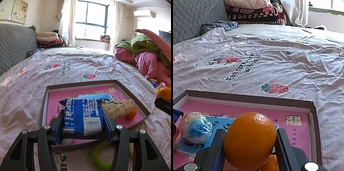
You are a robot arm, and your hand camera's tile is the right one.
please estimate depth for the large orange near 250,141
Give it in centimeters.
9.5
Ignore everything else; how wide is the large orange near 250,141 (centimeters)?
2.9
